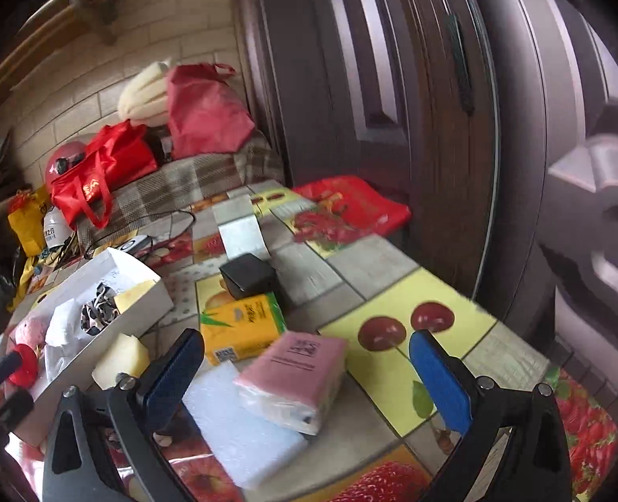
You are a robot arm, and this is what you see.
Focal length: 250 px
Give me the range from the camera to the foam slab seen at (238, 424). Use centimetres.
approximately 11.7 cm

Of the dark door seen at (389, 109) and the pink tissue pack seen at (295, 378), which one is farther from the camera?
the dark door

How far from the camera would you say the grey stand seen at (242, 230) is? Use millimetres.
approximately 333 mm

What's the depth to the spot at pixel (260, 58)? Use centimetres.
approximately 62.3 cm

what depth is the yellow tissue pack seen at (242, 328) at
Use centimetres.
approximately 18.5 cm

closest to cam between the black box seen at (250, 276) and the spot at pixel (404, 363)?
the spot at pixel (404, 363)

